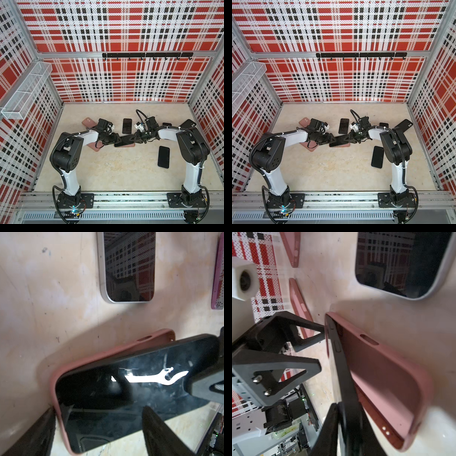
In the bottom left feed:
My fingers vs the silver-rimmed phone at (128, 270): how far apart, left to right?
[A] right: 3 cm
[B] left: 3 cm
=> A
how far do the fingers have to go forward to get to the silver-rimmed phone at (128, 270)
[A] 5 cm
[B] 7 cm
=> B
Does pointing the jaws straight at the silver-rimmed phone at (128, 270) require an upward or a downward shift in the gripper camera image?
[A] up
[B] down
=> A
